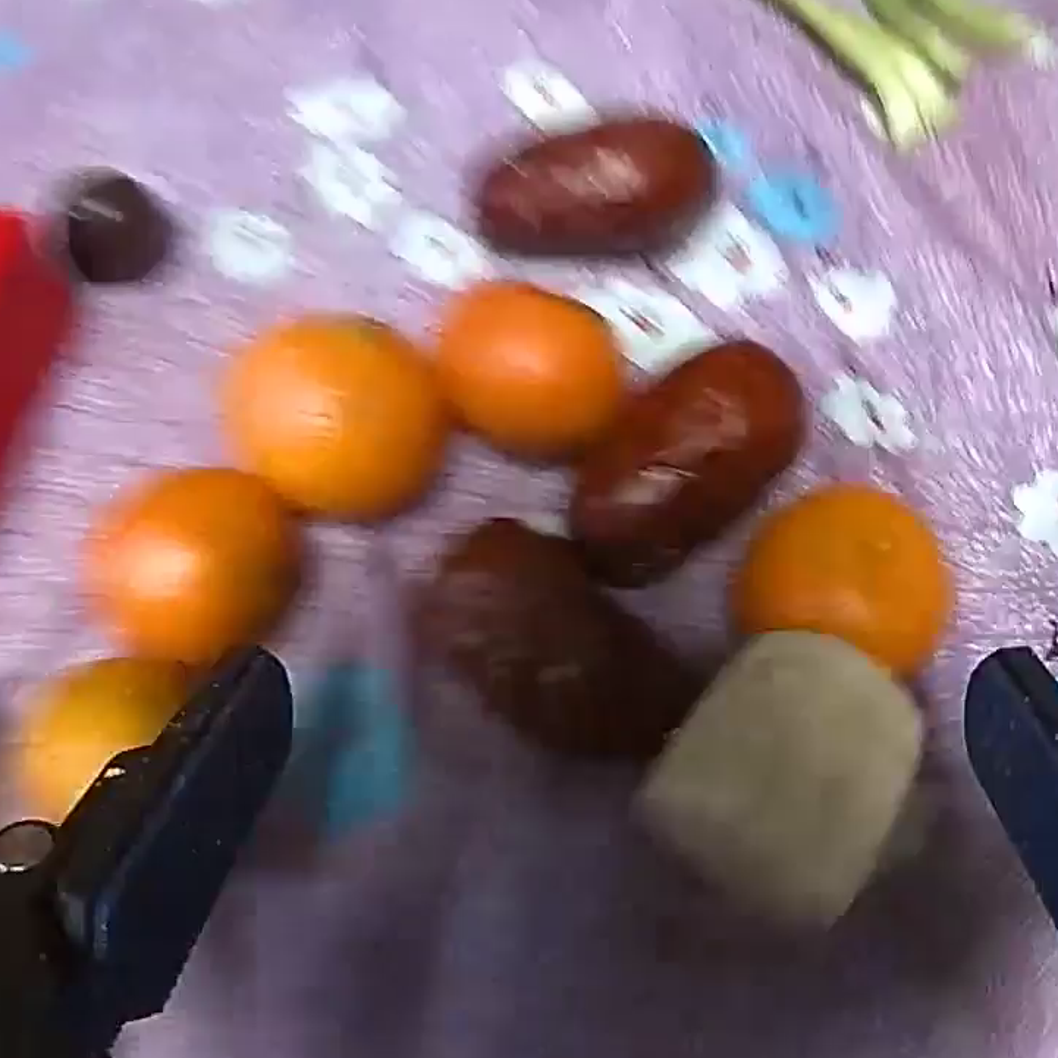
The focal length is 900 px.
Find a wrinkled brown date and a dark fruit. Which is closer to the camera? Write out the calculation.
Wrinkled brown date: at (709, 436), depth ≈ 14.0 cm
Dark fruit: at (115, 231), depth ≈ 16.3 cm
Comparison: 14.0 < 16.3
Answer: wrinkled brown date
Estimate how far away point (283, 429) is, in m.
0.131
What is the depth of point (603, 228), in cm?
17.7
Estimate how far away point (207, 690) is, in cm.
9.9
